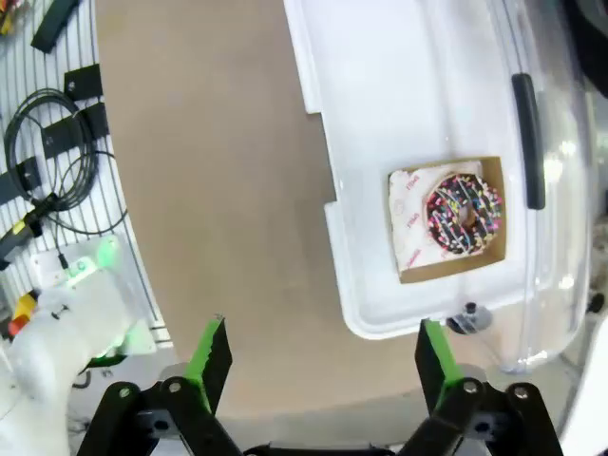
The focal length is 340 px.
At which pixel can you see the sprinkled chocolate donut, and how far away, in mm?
[465, 214], 355 mm

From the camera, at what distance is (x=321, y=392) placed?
46.1 centimetres

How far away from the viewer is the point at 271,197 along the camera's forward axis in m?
0.39

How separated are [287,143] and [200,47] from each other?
0.15 meters

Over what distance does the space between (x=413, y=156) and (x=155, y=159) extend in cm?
30.1

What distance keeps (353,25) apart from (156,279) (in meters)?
0.39

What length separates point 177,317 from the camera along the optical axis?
430mm

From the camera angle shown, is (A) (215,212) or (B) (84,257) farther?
(B) (84,257)

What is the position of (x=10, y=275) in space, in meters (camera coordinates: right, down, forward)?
(-0.647, 0.089, 0.559)

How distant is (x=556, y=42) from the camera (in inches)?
12.64

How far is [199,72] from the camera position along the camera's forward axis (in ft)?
1.16

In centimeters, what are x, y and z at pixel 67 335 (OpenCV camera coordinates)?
(-33.7, 14.3, 39.6)

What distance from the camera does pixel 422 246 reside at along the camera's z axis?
39.7 centimetres

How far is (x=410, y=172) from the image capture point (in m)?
0.36

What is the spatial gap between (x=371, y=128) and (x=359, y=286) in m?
0.18

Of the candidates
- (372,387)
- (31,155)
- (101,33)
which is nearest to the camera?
(101,33)

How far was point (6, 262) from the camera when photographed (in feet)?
1.74

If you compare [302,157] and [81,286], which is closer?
[302,157]
